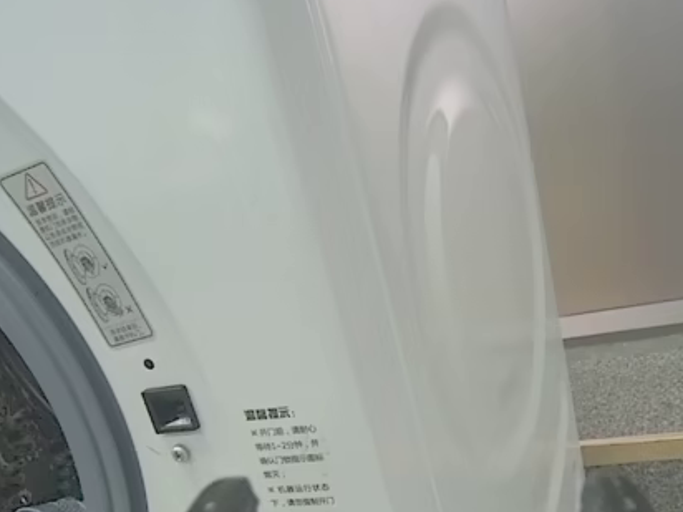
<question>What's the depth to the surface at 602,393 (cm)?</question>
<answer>106.7 cm</answer>
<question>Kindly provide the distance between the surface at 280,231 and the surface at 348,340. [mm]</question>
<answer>49 mm</answer>
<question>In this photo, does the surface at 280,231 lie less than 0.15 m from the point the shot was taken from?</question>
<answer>No</answer>
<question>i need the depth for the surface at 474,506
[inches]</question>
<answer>17.0 in</answer>
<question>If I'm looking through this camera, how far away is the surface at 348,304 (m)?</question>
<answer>0.322 m</answer>
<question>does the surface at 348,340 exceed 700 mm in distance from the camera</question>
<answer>No</answer>
